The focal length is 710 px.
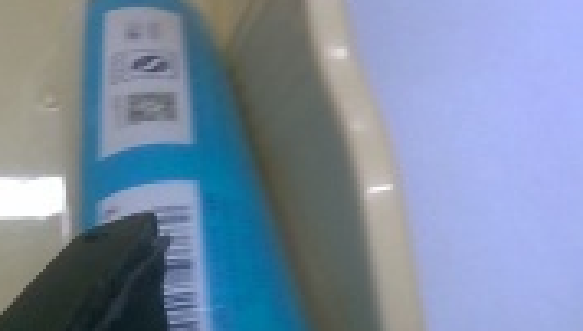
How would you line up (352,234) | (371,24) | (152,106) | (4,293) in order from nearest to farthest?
1. (352,234)
2. (152,106)
3. (4,293)
4. (371,24)

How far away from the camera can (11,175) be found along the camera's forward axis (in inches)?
11.53

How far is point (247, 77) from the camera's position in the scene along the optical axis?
24.2 centimetres

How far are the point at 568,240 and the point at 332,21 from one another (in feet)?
0.699

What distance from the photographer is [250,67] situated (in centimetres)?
23.8

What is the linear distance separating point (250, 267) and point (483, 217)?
0.179 meters

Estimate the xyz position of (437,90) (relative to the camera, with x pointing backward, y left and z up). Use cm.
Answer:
(-33.3, -6.8, 3.5)

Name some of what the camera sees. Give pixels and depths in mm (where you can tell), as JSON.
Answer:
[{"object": "bin wall", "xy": [361, 152], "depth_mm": 161}, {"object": "tube", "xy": [181, 316]}]

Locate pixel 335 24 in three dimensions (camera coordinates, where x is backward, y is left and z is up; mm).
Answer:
(-176, -11, 34)

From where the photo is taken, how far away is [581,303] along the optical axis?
1.087 ft

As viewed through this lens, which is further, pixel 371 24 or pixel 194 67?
pixel 371 24

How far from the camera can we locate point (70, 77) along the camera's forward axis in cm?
30.1

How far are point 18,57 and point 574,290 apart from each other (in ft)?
0.887

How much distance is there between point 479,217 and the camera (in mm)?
327

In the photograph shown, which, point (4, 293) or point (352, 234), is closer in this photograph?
point (352, 234)

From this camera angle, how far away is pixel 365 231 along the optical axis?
159 mm

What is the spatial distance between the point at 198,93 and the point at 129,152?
0.113 feet

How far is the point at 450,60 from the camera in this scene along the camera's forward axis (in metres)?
0.337
